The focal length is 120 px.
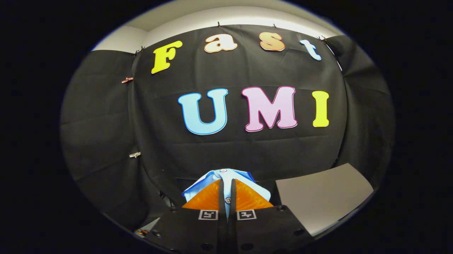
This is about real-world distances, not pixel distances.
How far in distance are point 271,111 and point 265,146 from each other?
0.270 metres

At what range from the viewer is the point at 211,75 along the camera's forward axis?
25.87 inches

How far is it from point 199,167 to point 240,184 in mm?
762

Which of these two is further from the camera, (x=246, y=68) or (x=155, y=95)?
(x=155, y=95)

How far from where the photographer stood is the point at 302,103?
2.140ft

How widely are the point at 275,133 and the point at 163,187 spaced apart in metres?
1.135

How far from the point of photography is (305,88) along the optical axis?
0.621m

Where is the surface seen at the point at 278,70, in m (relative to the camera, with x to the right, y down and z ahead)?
(0.326, -0.462, 0.615)

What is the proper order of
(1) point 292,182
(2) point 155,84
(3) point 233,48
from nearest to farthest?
1. (1) point 292,182
2. (3) point 233,48
3. (2) point 155,84

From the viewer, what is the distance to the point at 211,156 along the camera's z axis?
77.9 cm

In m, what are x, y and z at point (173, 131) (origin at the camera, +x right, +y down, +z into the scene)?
(-0.392, -0.004, 0.754)

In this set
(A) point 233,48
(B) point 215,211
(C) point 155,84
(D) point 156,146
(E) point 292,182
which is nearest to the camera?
(B) point 215,211

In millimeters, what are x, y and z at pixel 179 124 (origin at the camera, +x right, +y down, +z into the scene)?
(-339, -59, 741)

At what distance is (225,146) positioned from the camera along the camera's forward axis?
0.758 m

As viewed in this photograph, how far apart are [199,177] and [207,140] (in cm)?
37.0

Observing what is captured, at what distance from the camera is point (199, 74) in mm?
658

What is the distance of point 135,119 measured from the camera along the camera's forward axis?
2.336 feet

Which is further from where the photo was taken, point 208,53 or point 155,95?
point 155,95

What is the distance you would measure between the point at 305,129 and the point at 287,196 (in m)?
0.599

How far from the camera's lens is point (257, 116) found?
27.77 inches

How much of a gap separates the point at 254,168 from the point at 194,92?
0.728 metres

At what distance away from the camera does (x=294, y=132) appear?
706 mm

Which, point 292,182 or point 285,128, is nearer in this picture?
point 292,182
